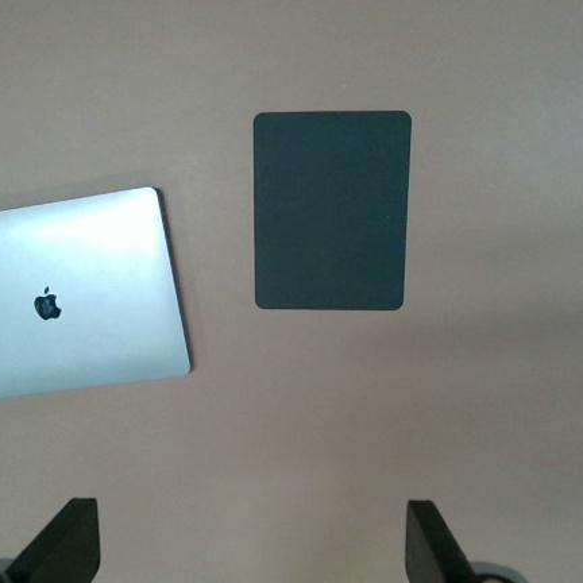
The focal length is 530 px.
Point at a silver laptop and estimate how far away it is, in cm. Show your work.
Position in the image: (45, 297)
Opposite edges: (30, 207), (59, 388)
Span in pixels = √((59 − 30)² + (388 − 207)²) = 183 px
True span ≈ 20.9 cm
Distance = focal length × true span ÷ span in pixels = 530 × 20.9 ÷ 183 = 60.5 cm
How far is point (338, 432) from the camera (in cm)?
61.8
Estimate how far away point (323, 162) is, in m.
0.550
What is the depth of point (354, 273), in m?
0.575
